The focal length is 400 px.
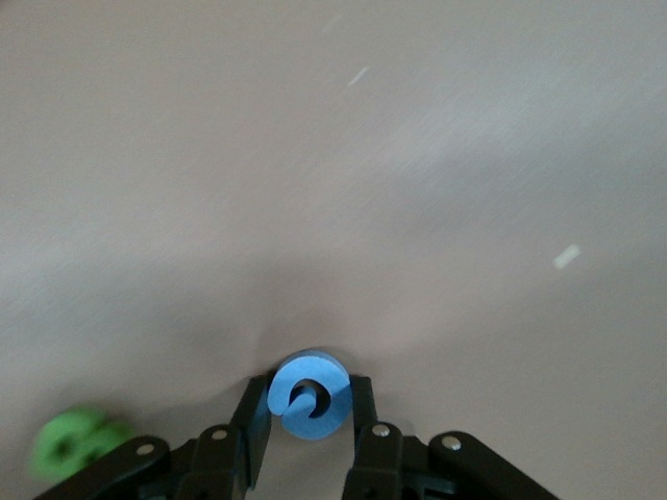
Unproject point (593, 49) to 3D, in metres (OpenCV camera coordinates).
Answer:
(0.101, -0.079, 0.157)

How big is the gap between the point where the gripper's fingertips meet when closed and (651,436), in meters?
0.141

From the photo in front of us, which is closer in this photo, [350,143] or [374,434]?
[374,434]

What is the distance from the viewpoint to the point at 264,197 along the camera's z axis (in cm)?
15.6

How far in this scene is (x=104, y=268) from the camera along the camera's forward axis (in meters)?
0.156

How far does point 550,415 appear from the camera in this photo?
0.162m

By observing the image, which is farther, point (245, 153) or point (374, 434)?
point (245, 153)

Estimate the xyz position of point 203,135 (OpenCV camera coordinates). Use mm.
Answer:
(-51, -45, 155)

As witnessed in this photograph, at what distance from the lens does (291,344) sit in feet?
0.520

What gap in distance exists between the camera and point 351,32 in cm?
15.5

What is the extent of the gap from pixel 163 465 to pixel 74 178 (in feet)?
0.368

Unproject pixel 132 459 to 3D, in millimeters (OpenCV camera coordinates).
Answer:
(-53, 54, 103)

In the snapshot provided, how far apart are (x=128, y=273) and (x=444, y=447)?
0.420 ft

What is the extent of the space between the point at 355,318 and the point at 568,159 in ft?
0.343

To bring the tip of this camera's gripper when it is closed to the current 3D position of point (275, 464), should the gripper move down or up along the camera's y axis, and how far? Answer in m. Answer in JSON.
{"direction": "down", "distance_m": 0.025}

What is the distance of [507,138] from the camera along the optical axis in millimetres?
157

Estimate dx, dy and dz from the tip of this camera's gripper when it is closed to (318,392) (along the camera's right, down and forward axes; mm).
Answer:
(4, -6, -11)

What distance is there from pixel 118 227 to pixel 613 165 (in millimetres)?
196

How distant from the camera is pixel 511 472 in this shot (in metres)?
0.096

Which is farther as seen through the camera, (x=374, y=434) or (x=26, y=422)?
(x=26, y=422)

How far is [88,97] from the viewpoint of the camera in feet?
0.503

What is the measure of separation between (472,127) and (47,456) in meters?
0.198

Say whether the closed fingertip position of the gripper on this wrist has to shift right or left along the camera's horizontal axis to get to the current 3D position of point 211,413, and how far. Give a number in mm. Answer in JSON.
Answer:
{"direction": "left", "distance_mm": 39}

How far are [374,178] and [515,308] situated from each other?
0.076 m

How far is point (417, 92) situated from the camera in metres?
0.156
